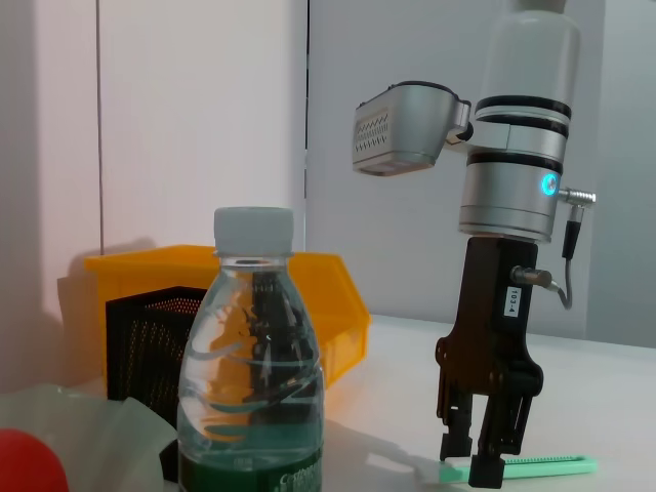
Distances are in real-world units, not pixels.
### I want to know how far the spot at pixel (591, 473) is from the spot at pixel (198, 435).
304 millimeters.

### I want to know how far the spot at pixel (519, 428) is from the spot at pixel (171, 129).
487 millimeters.

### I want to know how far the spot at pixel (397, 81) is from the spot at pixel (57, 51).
494 millimeters.

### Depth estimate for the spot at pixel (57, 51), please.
546 millimeters.

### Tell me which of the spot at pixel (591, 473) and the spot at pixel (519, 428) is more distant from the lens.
The spot at pixel (591, 473).

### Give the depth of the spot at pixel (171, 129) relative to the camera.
684 millimeters.

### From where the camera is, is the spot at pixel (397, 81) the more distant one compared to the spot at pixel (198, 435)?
Yes.

